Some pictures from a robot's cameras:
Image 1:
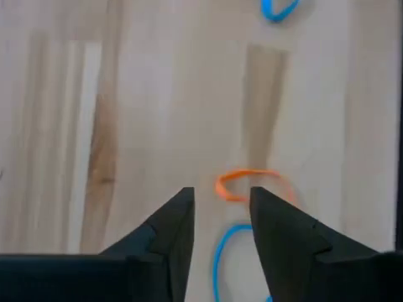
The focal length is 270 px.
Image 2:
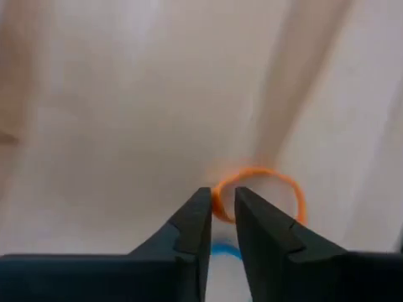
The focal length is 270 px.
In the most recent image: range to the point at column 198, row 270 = 5.3cm
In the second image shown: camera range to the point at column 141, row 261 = 3.5cm
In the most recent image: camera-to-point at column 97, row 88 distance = 9.3cm
